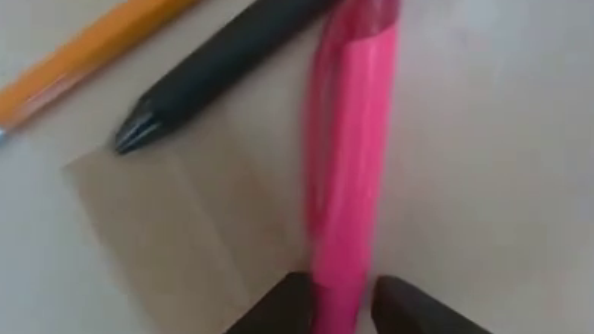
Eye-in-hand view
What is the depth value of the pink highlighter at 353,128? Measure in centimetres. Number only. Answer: 9.3
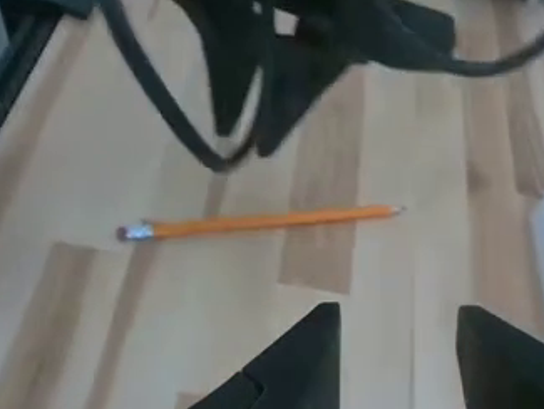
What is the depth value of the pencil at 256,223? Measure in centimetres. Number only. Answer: 35.2
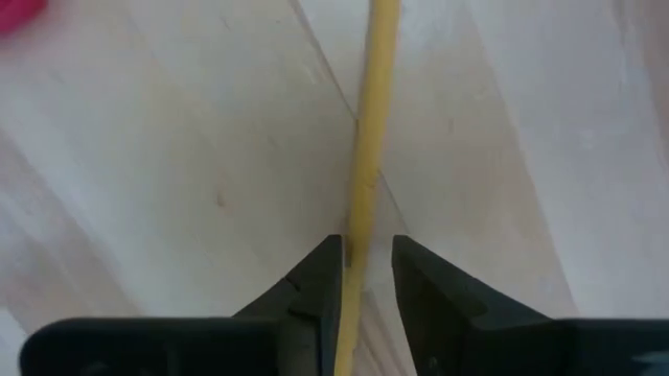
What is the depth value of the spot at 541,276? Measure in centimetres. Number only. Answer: 11.9
